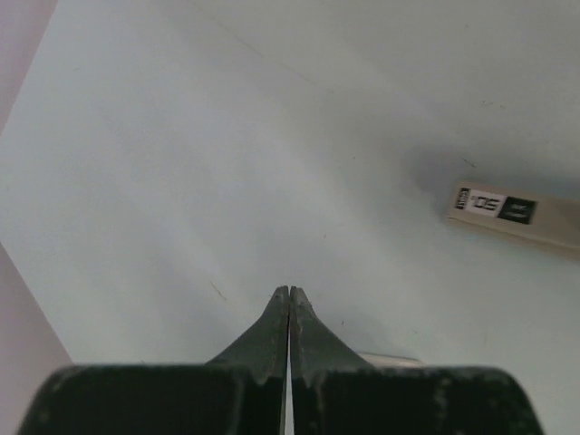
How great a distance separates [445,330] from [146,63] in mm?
356

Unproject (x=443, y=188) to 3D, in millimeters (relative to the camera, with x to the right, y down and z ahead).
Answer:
(101, -19, 240)

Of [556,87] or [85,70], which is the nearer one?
[556,87]

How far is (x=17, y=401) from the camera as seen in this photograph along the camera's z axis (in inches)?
16.10

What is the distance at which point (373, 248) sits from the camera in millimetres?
266

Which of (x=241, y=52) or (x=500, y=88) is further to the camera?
(x=241, y=52)

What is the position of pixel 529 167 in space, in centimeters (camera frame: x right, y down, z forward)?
(14.5, -3.0, 21.7)

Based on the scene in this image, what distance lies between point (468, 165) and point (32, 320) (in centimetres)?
57.2

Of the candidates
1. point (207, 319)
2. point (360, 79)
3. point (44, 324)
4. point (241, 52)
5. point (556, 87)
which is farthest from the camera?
point (44, 324)

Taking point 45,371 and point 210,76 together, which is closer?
point 210,76

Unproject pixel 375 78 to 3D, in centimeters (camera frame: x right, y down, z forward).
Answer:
(5.6, -9.8, 25.0)

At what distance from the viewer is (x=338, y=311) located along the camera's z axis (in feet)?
0.934

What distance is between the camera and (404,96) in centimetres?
24.3

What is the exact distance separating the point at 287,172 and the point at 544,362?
22.4 cm

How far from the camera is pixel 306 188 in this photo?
0.284 m

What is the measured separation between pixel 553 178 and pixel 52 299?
22.29 inches

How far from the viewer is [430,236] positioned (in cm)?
24.8

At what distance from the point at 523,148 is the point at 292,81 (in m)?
0.169

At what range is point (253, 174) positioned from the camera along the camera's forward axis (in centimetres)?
30.3

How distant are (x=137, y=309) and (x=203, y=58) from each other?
10.76 inches

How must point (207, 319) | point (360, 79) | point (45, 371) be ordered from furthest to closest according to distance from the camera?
point (45, 371), point (207, 319), point (360, 79)

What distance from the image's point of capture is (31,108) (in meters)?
0.435

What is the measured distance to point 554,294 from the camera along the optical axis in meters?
0.220
